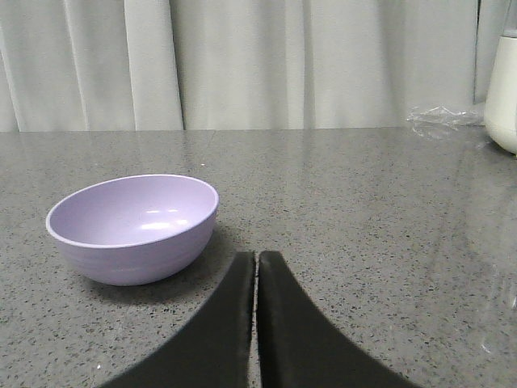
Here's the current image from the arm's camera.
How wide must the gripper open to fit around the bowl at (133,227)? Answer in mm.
about 113 mm
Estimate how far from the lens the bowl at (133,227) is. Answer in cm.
about 37.3 cm
